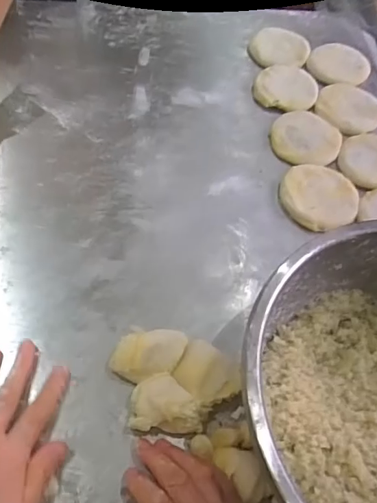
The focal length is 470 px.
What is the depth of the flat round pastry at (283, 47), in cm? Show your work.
Edge pixels: (247, 47), (310, 46)
True size ≈ 9.0 cm
Apparent size = sqrt((310 - 247)^2 + (47 - 46)^2) = 63 px
Depth = focal length * true size / apparent size = 470 * 9.0 / 63 = 67.1 cm
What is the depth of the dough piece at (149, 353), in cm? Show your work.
Edge pixels: (109, 366), (188, 339)
True size ≈ 7.5 cm
Apparent size = sqrt((188 - 109)^2 + (366 - 339)^2) = 83 px
Depth = focal length * true size / apparent size = 470 * 7.5 / 83 = 42.5 cm
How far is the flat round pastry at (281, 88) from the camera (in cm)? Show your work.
Edge pixels: (252, 88), (319, 88)
True size ≈ 9.1 cm
Apparent size = 319 - 252 = 67 px
Depth = focal length * true size / apparent size = 470 * 9.1 / 67 = 63.8 cm
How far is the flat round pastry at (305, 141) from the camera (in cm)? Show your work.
Edge pixels: (269, 138), (342, 138)
True size ≈ 9.2 cm
Apparent size = 342 - 269 = 73 px
Depth = focal length * true size / apparent size = 470 * 9.2 / 73 = 59.2 cm
